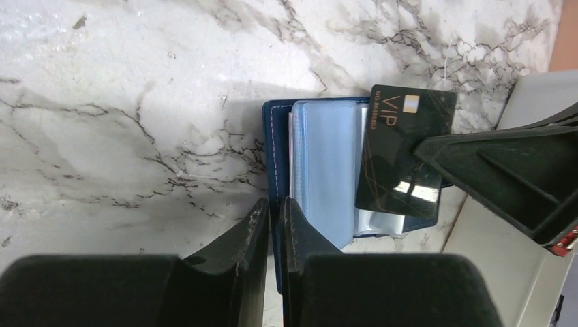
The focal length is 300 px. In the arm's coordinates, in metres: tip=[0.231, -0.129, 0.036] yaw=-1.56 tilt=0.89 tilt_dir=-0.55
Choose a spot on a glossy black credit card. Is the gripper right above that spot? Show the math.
Glossy black credit card: pixel (410, 112)
Where the gripper would land: (253, 193)
Gap right in the image ≈ 0.094 m
Gap up in the image ≈ 0.047 m
Image right, in the arm's axes = (cos(yaw), sin(yaw)) = (cos(-1.56), sin(-1.56)) = (0.011, -1.000)
Image up, in the arm's axes = (-sin(yaw), cos(yaw)) = (1.000, 0.011)
Move = gap right * image right + gap up * image up = 0.094 * (0.011, -1.000) + 0.047 * (1.000, 0.011) = (0.048, -0.093) m
Target = tip + move = (0.231, -0.129) + (0.048, -0.093) = (0.279, -0.222) m
Length of the move = sqrt(0.048^2 + (-0.093)^2) = 0.105 m
Lined up (within 0.02 m)? 0.105 >= 0.02, so no
